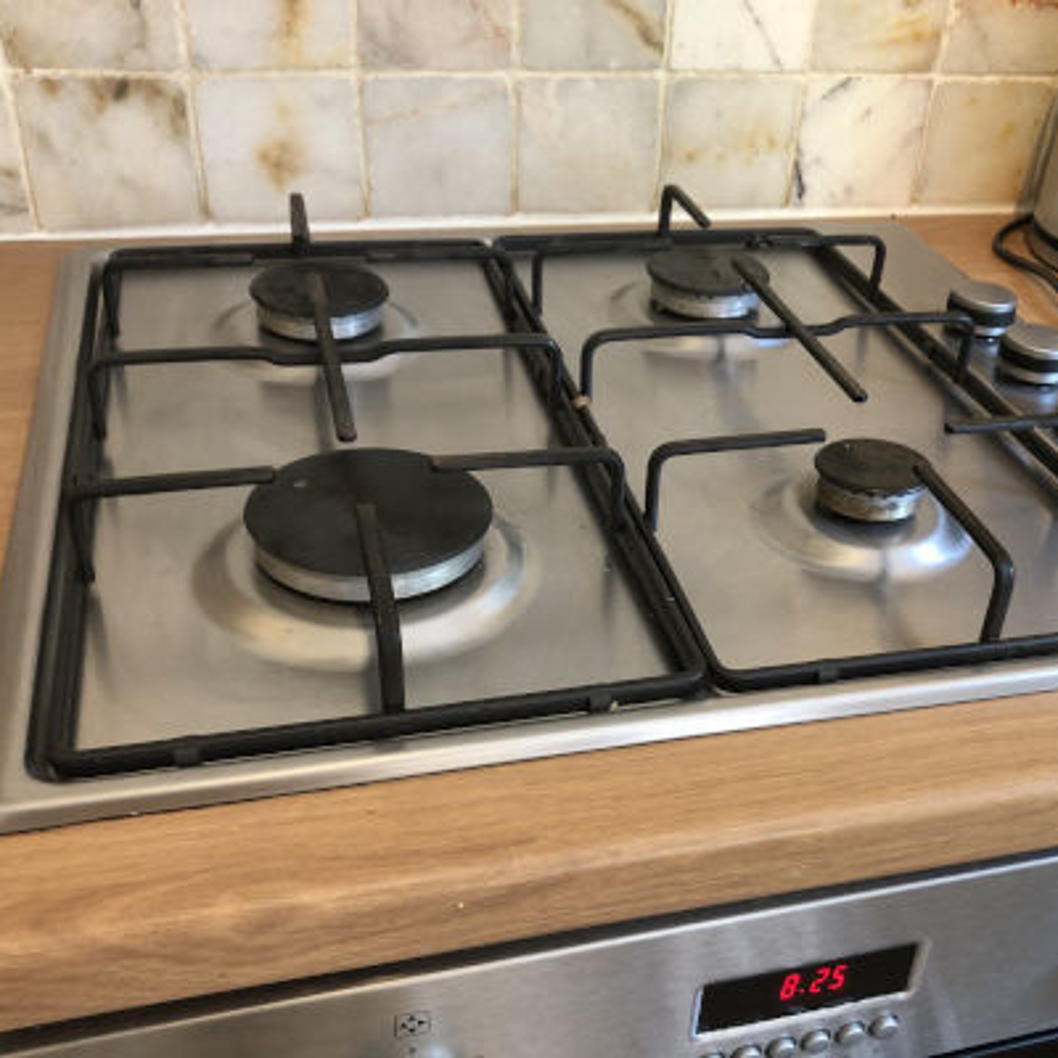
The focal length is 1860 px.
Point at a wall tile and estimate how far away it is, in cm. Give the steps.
Location: (109, 152)
Endpoints: (19, 107), (197, 191)
Size in pixels = √((197 - 19)² + (191 - 107)²) = 197 px
True size ≈ 10.3 cm
Distance = focal length · true size / size in pixels = 1860 · 10.3 / 197 = 97.2 cm
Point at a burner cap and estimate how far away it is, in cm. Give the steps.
Location: (406, 522)
Endpoints: (247, 525), (493, 517)
Size in pixels = √((493 - 247)² + (525 - 517)²) = 246 px
True size ≈ 9.6 cm
Distance = focal length · true size / size in pixels = 1860 · 9.6 / 246 = 72.6 cm
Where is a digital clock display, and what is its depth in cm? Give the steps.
Location: (805, 987)
Endpoints: (699, 1011), (916, 956)
Size in pixels = √((916 - 699)² + (1011 - 956)²) = 224 px
True size ≈ 8.6 cm
Distance = focal length · true size / size in pixels = 1860 · 8.6 / 224 = 71.4 cm
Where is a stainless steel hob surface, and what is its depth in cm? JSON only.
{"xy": [562, 554], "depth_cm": 75.3}
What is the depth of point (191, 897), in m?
0.601
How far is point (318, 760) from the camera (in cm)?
64.2
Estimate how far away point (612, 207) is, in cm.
108.3
